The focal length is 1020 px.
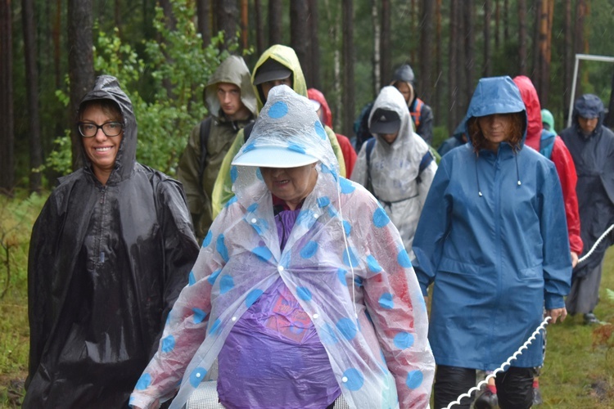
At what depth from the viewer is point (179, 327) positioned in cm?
362

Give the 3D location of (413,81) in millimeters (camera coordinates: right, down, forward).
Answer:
(1308, -1509, 12539)

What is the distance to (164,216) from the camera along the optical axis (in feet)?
14.9

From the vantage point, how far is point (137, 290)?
4.42 metres

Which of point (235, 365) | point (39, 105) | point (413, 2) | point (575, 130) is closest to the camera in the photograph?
point (235, 365)

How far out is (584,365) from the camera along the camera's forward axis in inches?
347

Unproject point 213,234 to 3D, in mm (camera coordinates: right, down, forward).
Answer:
(-324, 103, 3539)

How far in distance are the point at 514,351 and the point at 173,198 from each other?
6.74 feet

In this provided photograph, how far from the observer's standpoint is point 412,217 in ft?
26.0

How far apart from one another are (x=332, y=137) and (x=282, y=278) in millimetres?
2982

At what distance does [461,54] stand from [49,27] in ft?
56.1

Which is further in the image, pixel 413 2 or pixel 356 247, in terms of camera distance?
pixel 413 2

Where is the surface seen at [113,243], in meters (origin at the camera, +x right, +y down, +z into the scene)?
(-0.84, 0.17, 4.43)

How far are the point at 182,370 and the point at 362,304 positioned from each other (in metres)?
0.70

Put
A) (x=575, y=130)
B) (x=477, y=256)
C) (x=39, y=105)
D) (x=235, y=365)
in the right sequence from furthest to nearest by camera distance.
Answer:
(x=39, y=105) > (x=575, y=130) > (x=477, y=256) > (x=235, y=365)

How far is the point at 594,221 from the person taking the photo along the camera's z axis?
417 inches

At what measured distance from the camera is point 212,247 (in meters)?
3.55

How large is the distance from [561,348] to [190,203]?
403cm

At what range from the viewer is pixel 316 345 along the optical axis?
325cm

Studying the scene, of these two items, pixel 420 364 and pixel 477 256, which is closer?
pixel 420 364

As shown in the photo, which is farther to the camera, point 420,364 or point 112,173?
point 112,173

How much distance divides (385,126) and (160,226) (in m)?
3.81

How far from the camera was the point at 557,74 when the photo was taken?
1981 inches
